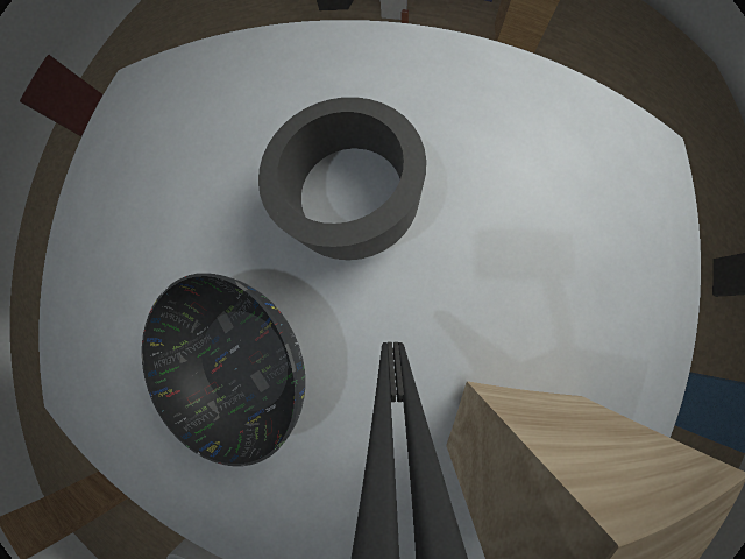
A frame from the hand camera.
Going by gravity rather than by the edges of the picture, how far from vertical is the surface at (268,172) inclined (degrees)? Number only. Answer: 90
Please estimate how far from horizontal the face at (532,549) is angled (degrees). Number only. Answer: 90
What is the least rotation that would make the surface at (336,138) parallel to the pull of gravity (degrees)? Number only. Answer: 0
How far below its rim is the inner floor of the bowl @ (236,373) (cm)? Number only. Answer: 4.7
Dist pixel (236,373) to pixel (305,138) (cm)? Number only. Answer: 18.0
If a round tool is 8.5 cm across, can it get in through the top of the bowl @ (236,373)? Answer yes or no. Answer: Yes.
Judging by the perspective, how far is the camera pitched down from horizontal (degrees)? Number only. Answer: 84
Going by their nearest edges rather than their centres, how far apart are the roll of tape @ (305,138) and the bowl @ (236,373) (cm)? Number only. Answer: 3.9
